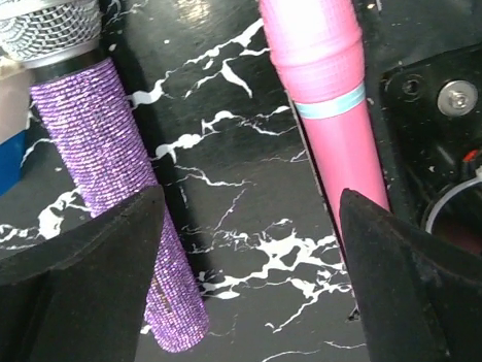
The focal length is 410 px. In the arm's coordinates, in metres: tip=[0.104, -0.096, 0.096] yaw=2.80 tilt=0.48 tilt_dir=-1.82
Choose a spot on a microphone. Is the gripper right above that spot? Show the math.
Microphone: at (35, 2)
Where the gripper would land: (260, 123)
Gap right in the image ~ -0.091 m
Gap up in the image ~ 0.067 m
Image right, in the arm's axes = (cos(yaw), sin(yaw)) = (cos(2.80), sin(2.80)) = (-0.942, 0.335)
Image up, in the arm's axes = (-sin(yaw), cos(yaw)) = (-0.335, -0.942)
Move = gap right * image right + gap up * image up = -0.091 * (-0.942, 0.335) + 0.067 * (-0.335, -0.942) = (0.063, -0.094) m
Goal = tip + move = (0.104, -0.096) + (0.063, -0.094) = (0.167, -0.190) m
Distance to move = sqrt(0.063**2 + (-0.094)**2) = 0.113 m
Lined up (within 0.02 m)? 0.113 >= 0.02, so no
